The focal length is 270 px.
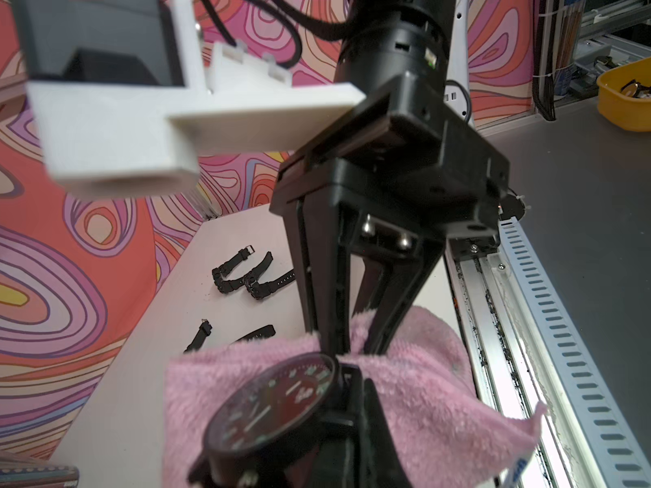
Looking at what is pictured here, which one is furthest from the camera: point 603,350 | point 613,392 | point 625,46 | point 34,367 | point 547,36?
point 625,46

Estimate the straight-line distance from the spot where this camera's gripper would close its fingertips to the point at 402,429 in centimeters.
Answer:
2.8

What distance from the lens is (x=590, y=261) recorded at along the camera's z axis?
342 mm

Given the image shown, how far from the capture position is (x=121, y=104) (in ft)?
0.25

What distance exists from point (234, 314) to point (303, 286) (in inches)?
19.58

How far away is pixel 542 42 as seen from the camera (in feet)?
1.69

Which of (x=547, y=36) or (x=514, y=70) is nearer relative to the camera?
(x=547, y=36)

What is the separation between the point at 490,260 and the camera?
40.8 centimetres

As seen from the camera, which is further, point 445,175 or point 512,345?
point 512,345

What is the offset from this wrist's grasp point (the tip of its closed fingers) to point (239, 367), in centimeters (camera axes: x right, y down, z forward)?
(-4.3, -0.4, 1.6)

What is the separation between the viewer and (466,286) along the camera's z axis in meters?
0.40

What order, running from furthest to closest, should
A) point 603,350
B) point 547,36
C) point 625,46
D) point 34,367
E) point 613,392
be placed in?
point 625,46, point 34,367, point 547,36, point 603,350, point 613,392

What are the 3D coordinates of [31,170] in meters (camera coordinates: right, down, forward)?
(-0.585, -0.139, 0.610)

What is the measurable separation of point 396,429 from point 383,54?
0.465ft

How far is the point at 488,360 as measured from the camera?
324mm

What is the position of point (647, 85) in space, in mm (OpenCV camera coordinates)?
(637, -295, 472)

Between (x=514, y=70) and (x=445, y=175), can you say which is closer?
(x=445, y=175)

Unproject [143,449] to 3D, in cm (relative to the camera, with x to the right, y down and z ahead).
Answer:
(-27.7, 29.5, 45.4)

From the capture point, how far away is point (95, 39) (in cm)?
6.9

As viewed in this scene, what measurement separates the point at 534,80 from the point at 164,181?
0.78 m

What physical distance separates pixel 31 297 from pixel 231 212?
19.69 inches

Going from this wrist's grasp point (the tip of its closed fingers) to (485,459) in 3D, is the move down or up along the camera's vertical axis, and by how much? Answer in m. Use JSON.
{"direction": "down", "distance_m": 0.028}

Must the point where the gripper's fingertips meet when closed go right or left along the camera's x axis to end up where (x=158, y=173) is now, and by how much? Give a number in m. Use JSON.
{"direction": "left", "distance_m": 0.058}

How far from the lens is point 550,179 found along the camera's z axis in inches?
18.02

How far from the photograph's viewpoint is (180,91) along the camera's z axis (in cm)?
8.0

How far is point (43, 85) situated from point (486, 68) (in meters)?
0.75

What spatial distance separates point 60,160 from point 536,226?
0.53m
